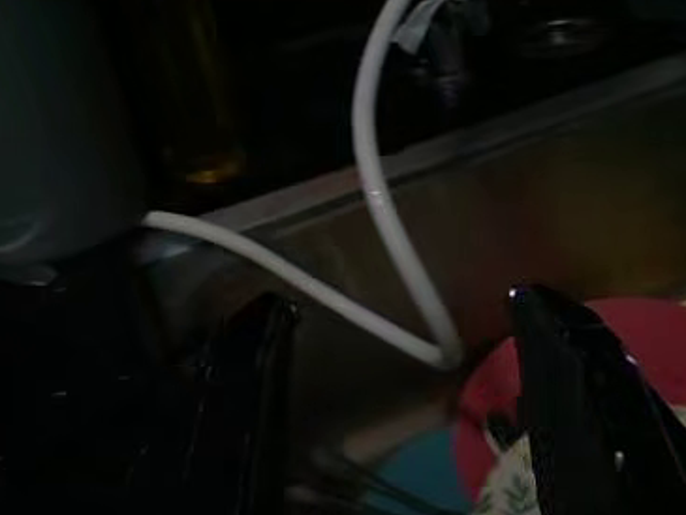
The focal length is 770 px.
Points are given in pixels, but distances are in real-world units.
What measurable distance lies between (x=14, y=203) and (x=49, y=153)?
1.38 inches

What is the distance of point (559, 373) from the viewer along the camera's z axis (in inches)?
3.61

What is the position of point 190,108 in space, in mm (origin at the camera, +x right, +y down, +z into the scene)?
(-97, -96, 489)

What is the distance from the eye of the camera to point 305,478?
524 millimetres

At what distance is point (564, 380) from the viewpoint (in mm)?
90

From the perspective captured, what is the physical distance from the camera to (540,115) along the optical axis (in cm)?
54.3

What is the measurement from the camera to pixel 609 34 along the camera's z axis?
0.59m

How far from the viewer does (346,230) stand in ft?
1.65

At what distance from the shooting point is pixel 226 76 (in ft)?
1.62

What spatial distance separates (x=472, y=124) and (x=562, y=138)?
6.4 centimetres

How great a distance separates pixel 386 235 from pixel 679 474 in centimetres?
27.8

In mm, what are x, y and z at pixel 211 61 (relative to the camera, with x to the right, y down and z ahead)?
(-83, -125, 481)

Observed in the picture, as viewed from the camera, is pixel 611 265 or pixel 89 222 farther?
pixel 611 265

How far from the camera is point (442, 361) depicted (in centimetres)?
39.0

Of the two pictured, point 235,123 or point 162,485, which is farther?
point 235,123

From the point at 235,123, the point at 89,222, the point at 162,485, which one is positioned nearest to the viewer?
the point at 162,485

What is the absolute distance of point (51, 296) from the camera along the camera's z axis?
0.41 m

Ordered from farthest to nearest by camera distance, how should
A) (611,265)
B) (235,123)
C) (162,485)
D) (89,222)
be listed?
(611,265), (235,123), (89,222), (162,485)

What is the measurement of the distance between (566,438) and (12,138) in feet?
1.25

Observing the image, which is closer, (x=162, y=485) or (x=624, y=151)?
(x=162, y=485)

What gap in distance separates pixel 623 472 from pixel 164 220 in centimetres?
42.4

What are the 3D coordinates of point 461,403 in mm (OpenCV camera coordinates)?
(86, 105, 564)

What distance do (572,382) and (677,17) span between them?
0.60 m
